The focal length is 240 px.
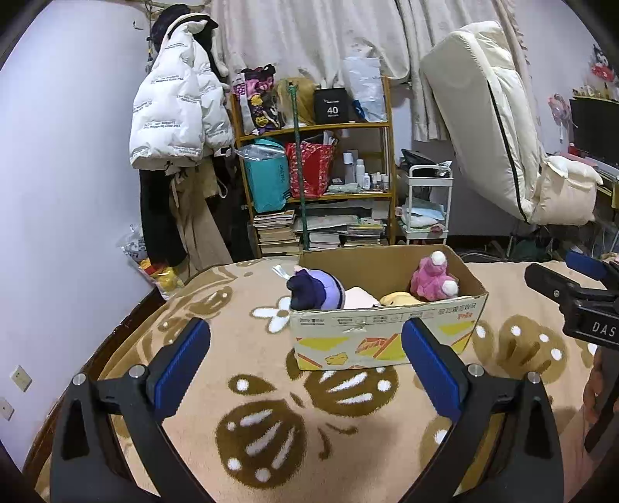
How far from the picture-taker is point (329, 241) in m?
1.168

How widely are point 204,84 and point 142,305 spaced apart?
1.103 meters

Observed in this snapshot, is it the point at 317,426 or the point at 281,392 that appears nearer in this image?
the point at 317,426

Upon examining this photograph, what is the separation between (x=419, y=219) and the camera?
90.6cm

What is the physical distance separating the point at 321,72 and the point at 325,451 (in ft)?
4.311

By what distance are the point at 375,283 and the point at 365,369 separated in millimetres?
148

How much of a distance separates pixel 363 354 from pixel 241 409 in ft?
0.553

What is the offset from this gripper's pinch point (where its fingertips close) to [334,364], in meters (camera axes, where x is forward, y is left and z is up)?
(0.148, -0.036, -0.107)

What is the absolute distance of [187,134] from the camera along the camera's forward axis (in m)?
0.676

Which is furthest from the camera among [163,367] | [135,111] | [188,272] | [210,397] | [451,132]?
[188,272]

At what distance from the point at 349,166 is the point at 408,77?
591 mm

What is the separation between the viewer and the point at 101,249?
2.586 ft

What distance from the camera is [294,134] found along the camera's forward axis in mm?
936

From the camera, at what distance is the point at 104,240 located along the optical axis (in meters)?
0.806

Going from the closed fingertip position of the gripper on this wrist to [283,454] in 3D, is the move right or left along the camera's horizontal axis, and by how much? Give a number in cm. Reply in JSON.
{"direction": "left", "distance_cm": 2.5}

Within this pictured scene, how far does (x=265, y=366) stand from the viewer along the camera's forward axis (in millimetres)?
304

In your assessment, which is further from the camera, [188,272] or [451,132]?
[188,272]

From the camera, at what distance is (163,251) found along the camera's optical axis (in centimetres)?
94.0

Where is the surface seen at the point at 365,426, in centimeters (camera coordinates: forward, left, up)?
(21.5, -6.8, -20.0)

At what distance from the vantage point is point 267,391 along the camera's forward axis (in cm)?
26.8

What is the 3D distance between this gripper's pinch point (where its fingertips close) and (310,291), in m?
0.118

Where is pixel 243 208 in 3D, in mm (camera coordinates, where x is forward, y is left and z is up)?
(1169, 317, 223)

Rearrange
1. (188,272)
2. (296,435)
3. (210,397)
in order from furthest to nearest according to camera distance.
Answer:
(188,272) → (210,397) → (296,435)

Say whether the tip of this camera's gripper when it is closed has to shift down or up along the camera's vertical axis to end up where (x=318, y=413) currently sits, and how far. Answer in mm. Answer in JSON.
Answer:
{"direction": "down", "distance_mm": 158}

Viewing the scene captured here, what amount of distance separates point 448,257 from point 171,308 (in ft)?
1.843

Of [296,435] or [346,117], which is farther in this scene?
[346,117]

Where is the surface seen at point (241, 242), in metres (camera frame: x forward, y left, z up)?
(1.220, 0.336, 0.050)
